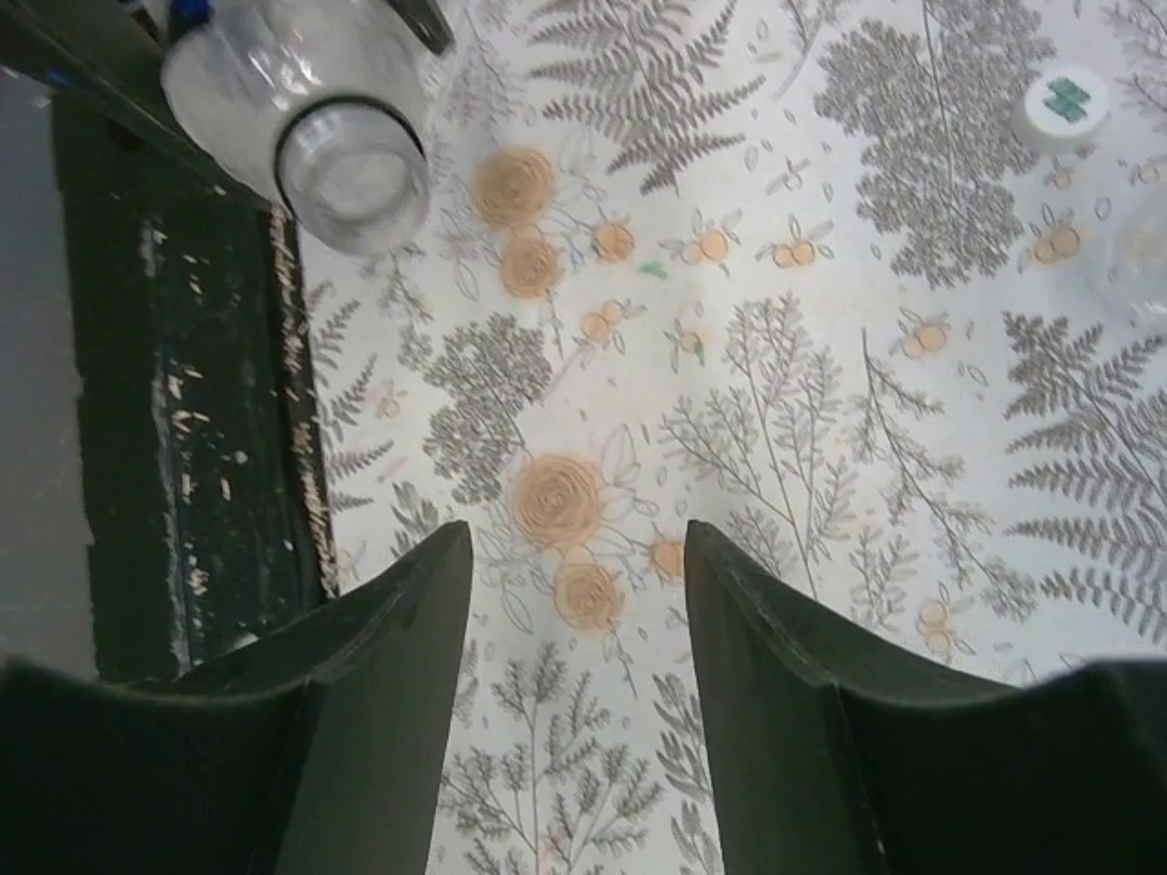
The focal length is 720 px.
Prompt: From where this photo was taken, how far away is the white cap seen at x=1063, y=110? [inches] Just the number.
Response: 10.4

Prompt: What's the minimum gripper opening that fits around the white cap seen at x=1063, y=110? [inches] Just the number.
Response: 1.2

